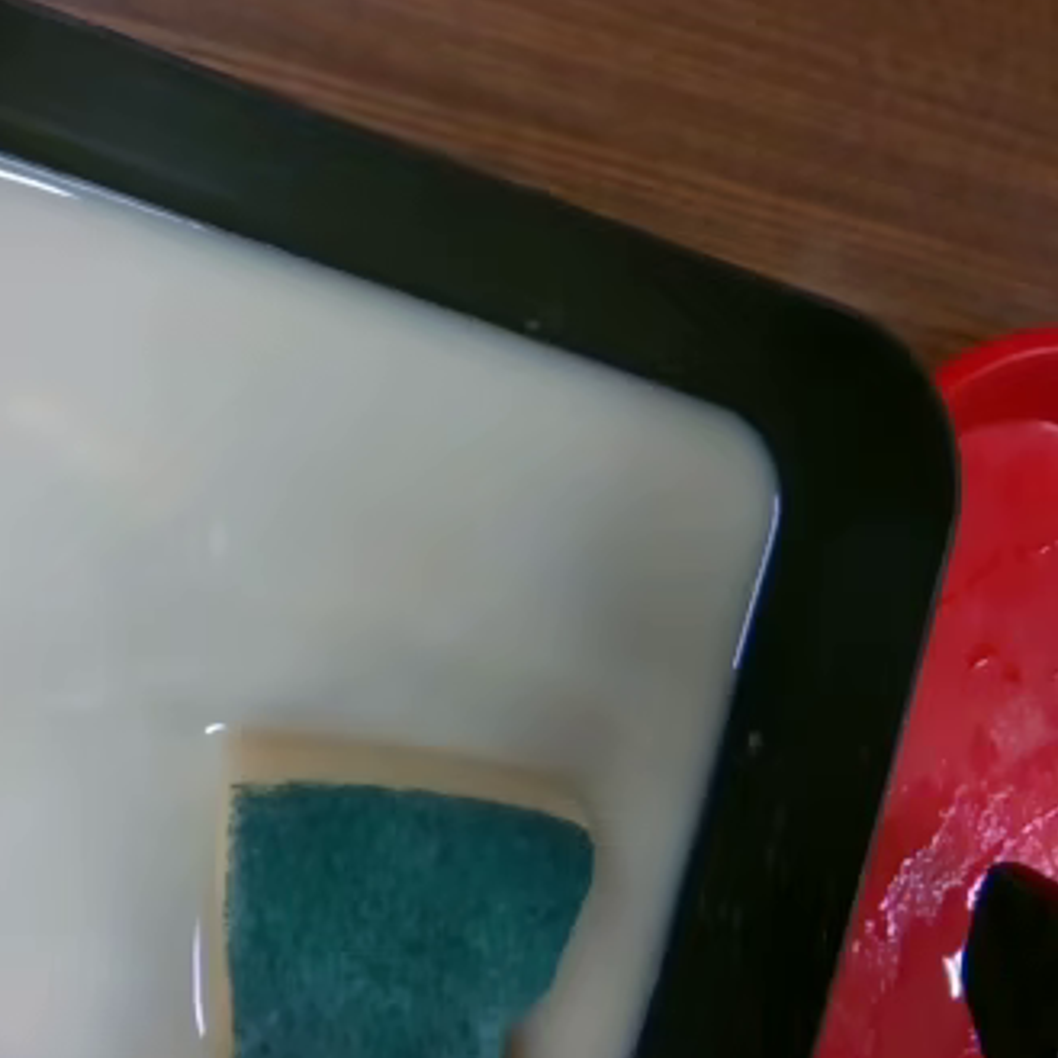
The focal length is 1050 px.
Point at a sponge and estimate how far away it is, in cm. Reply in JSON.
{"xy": [406, 853], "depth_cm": 14.5}
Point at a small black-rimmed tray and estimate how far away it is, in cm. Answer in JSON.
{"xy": [178, 355], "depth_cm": 17.0}
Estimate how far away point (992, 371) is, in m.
0.181
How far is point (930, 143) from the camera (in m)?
0.199
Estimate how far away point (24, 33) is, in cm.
13.7
